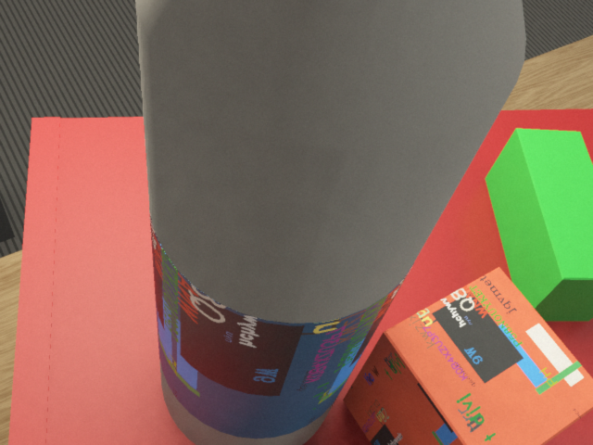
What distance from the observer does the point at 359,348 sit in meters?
0.238

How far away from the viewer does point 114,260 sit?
14.51 inches

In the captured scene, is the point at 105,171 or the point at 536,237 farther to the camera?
the point at 105,171

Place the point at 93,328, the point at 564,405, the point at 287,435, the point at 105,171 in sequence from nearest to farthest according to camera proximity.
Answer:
the point at 564,405 → the point at 287,435 → the point at 93,328 → the point at 105,171

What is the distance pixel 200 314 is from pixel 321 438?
0.153m

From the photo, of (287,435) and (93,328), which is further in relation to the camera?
(93,328)

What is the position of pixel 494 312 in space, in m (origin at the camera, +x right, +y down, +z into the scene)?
(0.083, 0.038, 0.286)

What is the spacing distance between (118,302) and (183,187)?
212mm

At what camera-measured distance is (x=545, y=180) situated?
377 mm

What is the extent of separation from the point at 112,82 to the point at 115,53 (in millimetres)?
139

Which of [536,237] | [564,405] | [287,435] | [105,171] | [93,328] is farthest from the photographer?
[105,171]

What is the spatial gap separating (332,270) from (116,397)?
200 millimetres

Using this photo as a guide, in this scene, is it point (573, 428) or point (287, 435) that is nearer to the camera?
point (287, 435)

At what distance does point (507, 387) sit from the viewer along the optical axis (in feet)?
0.878

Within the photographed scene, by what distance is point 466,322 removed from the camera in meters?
0.281

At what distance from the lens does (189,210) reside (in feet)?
0.543

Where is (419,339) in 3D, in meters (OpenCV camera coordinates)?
(0.049, 0.047, 0.274)

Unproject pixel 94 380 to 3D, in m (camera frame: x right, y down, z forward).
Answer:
(-0.099, 0.077, 0.331)

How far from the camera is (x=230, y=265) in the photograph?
6.82 inches

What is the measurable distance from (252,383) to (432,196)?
0.359ft

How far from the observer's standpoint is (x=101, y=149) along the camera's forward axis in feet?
1.338

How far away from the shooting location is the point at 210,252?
17.3 centimetres

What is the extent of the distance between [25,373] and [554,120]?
375mm
